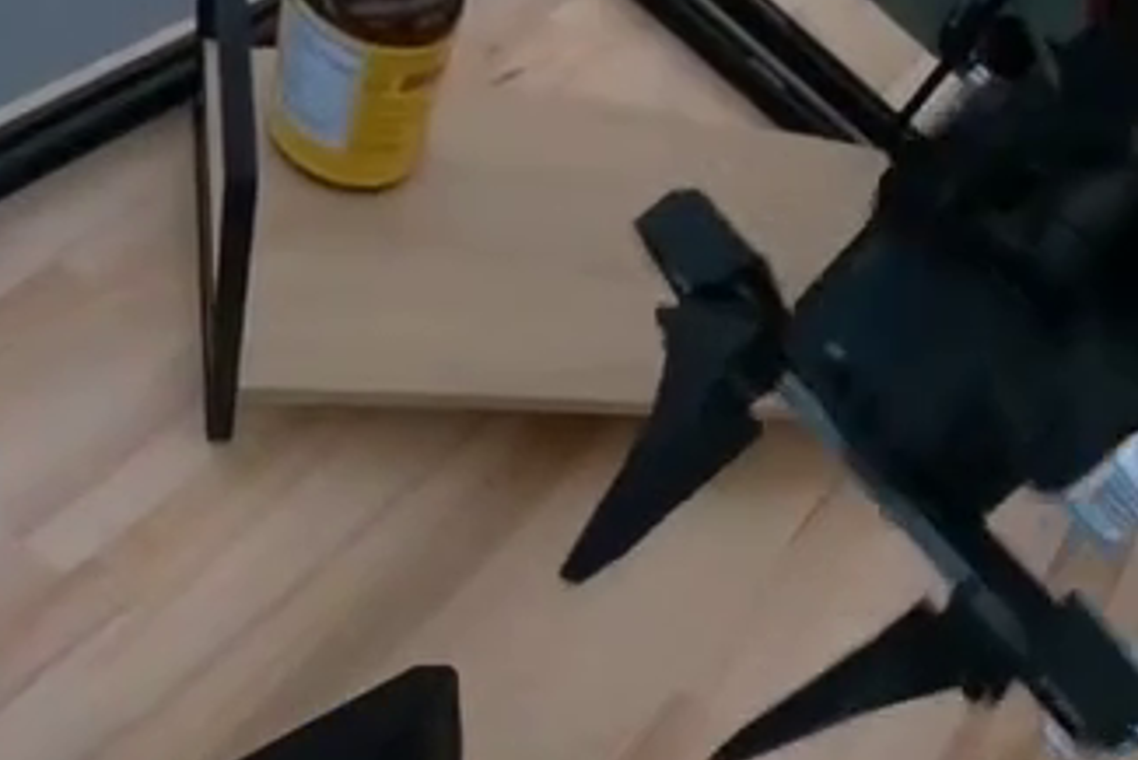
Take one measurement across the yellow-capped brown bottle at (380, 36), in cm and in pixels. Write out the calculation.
Actual span ≈ 6.9 cm
Edges: (283, 24), (450, 45)
Apparent span = √((450 - 283)² + (45 - 24)²) = 168 px
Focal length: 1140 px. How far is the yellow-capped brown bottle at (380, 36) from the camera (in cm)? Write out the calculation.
Distance from the camera = focal length · actual span / apparent span = 1140 · 6.9 / 168 = 46.8 cm
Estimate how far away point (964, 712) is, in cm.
62.6
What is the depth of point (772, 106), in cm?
77.1
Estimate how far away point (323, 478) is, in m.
0.525
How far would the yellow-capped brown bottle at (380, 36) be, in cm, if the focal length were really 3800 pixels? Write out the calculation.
Distance from the camera = focal length · actual span / apparent span = 3800 · 6.9 / 168 = 156.1 cm
